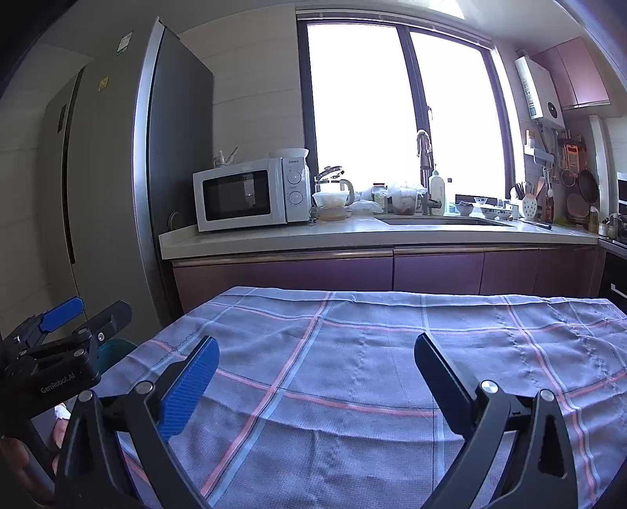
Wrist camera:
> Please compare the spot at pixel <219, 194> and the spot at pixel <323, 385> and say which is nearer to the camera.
The spot at pixel <323, 385>
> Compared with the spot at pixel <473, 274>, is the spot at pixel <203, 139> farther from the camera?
Yep
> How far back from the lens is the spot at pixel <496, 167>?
48 inches
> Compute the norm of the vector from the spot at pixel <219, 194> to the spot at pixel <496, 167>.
68 inches
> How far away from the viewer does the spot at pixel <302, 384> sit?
10 inches
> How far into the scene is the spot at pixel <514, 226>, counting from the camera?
31 inches
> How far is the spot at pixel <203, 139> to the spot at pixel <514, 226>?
61 inches
